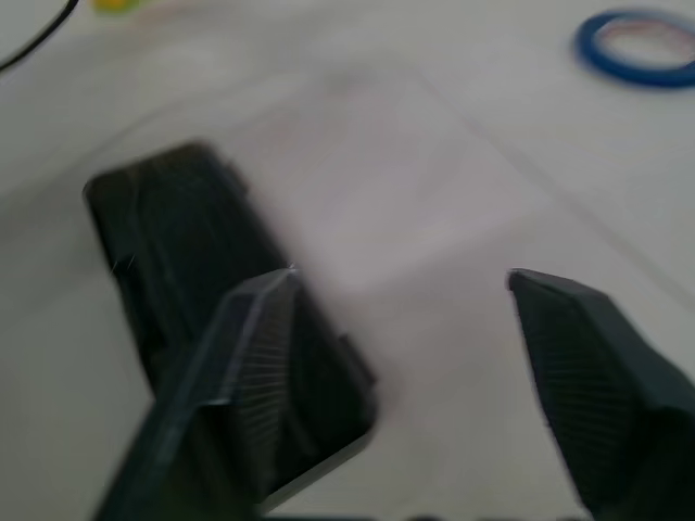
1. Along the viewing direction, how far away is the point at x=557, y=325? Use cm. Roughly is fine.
From the viewpoint of this photo, the point at x=557, y=325 is 8 cm away.
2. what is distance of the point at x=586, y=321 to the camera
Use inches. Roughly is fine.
Measured from the camera, the point at x=586, y=321 is 3 in away.
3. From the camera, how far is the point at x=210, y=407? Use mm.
Relative to the camera, the point at x=210, y=407 sits at a depth of 59 mm.
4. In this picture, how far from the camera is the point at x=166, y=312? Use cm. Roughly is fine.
The range from the camera to the point at x=166, y=312 is 23 cm.
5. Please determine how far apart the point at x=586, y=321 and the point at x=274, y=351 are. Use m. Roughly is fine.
distance from the point at x=586, y=321 to the point at x=274, y=351 is roughly 0.05 m
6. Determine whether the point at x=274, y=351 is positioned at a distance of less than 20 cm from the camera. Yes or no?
Yes.
